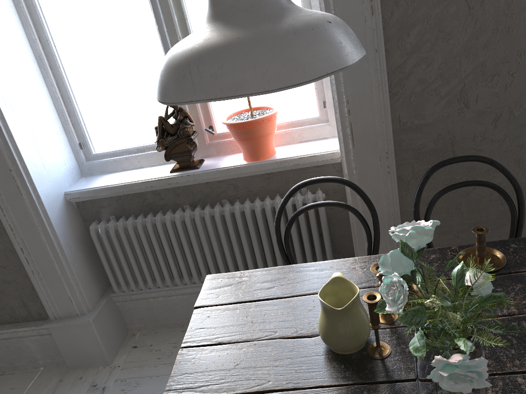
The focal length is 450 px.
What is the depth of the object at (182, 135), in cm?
214.6
